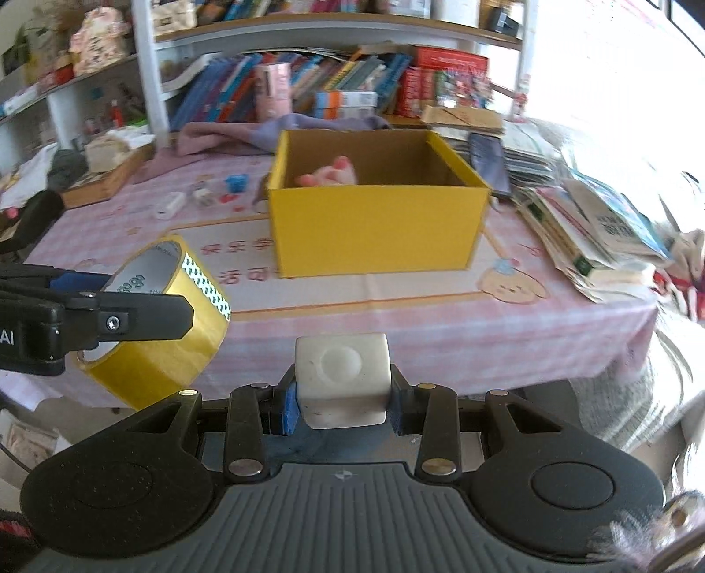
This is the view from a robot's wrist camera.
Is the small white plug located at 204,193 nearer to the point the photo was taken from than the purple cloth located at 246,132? Yes.
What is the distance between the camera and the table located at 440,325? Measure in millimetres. Maybe 348 millimetres.
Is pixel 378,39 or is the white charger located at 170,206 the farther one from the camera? Pixel 378,39 is farther.
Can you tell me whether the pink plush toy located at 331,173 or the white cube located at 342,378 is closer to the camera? I'd say the white cube.
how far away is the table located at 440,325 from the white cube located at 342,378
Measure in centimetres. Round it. 25 centimetres or so.
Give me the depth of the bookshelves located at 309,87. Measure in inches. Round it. The camera is 29 inches from the bookshelves located at 309,87.
